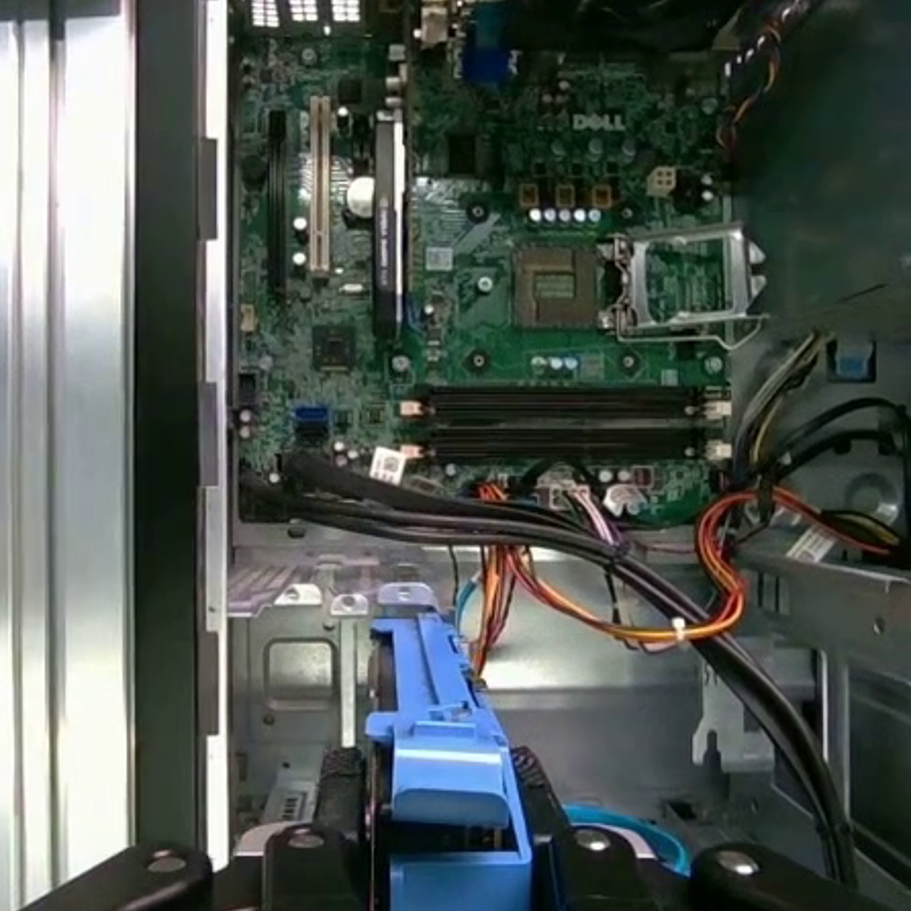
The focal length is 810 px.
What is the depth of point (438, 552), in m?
0.395
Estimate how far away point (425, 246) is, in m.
0.401
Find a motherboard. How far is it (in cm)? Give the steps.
Pixel: (458, 348)
Endpoints: (482, 479), (485, 52)
Span in pixels = √((485 − 482)² + (479 − 52)²) = 427 px
Physical span ≈ 20.8 cm
Depth = focal length × physical span ÷ span in pixels = 810 × 20.8 ÷ 427 = 39.5 cm
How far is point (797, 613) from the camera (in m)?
0.338
